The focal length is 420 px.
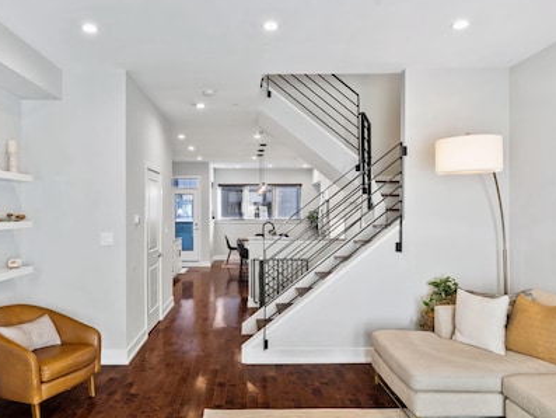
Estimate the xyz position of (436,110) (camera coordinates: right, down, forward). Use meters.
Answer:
(1.54, -0.98, 4.23)

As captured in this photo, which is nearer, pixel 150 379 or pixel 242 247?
pixel 150 379

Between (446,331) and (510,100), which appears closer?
(446,331)

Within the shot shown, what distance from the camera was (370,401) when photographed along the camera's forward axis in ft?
11.1

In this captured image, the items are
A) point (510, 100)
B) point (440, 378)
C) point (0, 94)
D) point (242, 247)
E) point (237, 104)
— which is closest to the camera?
point (440, 378)

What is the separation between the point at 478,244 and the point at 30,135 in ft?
14.8

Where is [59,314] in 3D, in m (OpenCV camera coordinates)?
(-1.86, 0.90, 3.45)

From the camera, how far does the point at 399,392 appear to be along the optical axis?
123 inches

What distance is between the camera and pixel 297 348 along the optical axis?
421 cm

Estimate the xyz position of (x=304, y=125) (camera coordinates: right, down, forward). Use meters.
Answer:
(0.34, -1.11, 5.58)

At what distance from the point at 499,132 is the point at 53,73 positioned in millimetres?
4293

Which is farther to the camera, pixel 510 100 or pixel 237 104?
pixel 237 104

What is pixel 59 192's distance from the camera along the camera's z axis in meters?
3.93

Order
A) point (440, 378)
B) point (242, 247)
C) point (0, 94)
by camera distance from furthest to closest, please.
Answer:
point (242, 247)
point (0, 94)
point (440, 378)

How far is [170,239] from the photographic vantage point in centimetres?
676

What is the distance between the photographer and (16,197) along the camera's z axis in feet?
12.4

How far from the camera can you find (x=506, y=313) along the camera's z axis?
3.32m

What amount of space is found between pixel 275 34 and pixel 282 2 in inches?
19.6

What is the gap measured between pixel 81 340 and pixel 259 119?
3.77 metres

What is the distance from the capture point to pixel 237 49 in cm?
354

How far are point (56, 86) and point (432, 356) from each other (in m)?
3.95

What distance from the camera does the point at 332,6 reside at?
2.86 m

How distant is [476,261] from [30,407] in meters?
4.15
